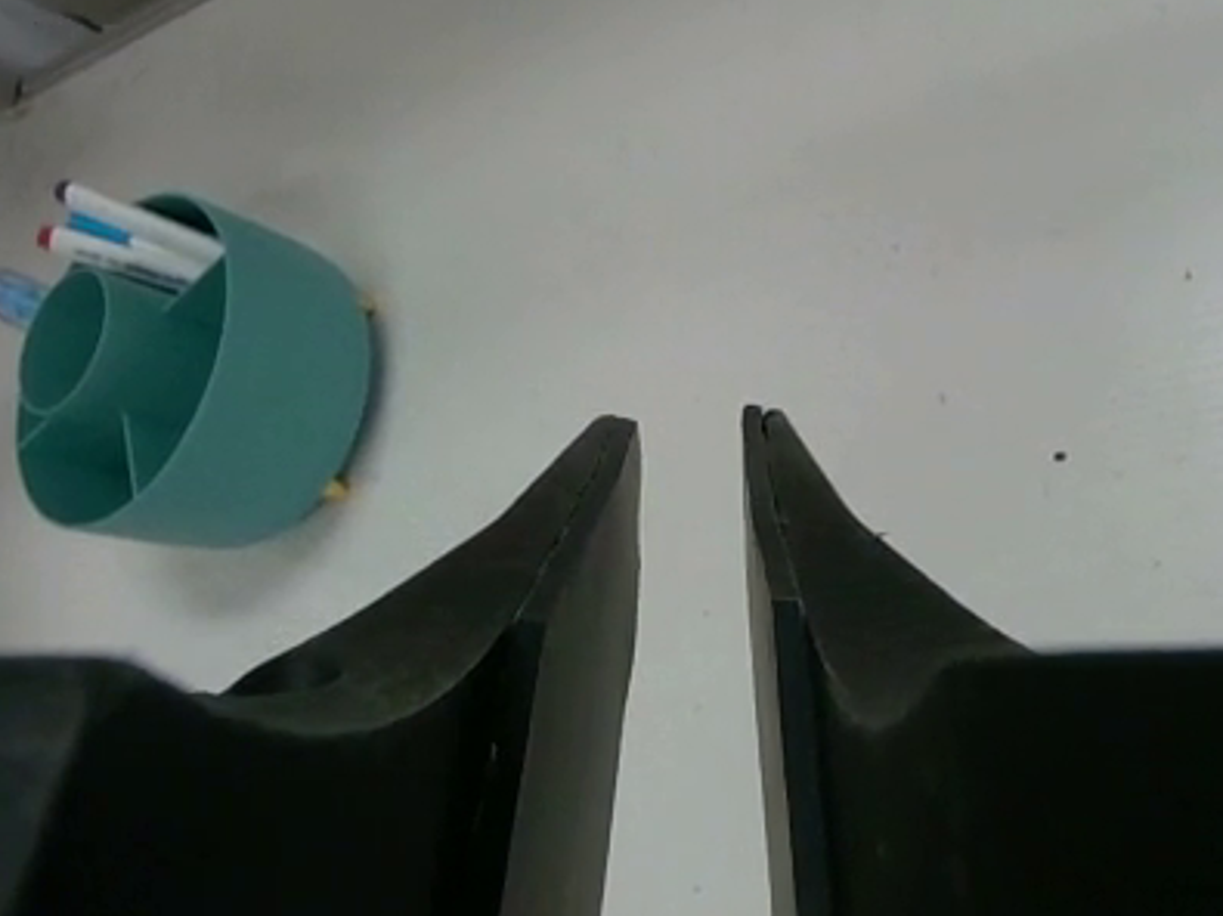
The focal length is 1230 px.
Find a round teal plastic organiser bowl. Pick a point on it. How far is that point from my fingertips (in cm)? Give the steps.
Where the fingertips would meet: pixel (690, 439), depth ≈ 14.9 cm
Round teal plastic organiser bowl: pixel (193, 419), depth ≈ 47.0 cm
Ahead = object depth - fingertip depth = 47.0 - 14.9 = 32.1 cm
Right of the fingertips ≈ -20.3 cm
Down from the fingertips ≈ 3.4 cm
Straight-line distance = √(ahead² + right² + down²) = √(32.1² + (-20.3)² + 3.4²) = 38.1 cm
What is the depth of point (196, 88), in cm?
74.4
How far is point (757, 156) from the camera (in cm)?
48.7
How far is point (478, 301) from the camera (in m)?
0.547
